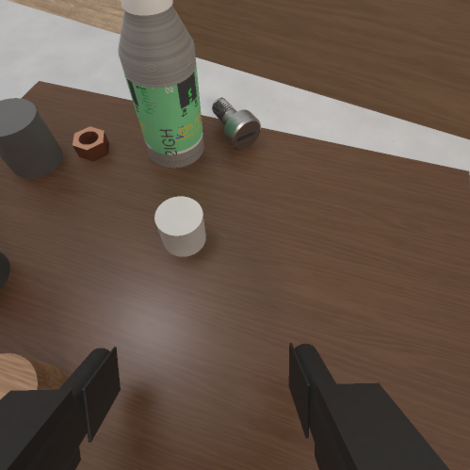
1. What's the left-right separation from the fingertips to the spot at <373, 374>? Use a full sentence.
For the fingers to line up with the spot at <373, 374>, the hand should shift 10.0 centimetres right.
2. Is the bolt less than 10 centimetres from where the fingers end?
No.
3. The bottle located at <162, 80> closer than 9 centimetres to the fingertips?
No.
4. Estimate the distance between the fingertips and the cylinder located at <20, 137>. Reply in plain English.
Straight-line range from the fingertips to the cylinder located at <20, 137>: 21.7 centimetres.
